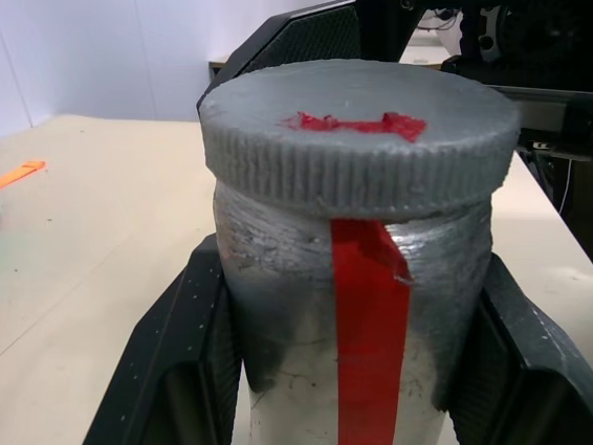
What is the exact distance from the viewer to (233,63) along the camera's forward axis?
92mm

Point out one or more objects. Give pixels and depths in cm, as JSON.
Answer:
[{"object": "jar", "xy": [369, 316], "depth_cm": 5.8}]

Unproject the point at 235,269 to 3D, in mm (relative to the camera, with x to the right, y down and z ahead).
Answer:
(-9, 7, 64)

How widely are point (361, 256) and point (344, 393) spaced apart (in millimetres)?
25

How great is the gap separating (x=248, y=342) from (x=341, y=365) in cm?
1.7

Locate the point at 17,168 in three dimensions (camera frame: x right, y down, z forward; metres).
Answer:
(-0.349, -0.068, 0.512)

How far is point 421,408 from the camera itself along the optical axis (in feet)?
0.226

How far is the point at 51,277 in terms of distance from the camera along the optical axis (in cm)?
31.7

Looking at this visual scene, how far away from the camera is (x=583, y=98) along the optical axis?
0.093 metres

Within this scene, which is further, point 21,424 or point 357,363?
point 21,424

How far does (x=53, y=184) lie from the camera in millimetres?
468

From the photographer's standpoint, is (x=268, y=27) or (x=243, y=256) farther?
(x=268, y=27)

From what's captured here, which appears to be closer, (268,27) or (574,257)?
(268,27)

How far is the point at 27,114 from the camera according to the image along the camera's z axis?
67.4cm

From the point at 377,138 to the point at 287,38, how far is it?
5.3cm

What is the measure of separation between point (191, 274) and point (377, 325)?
1.29 inches

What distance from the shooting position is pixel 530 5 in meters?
0.099

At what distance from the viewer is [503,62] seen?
10.8 centimetres
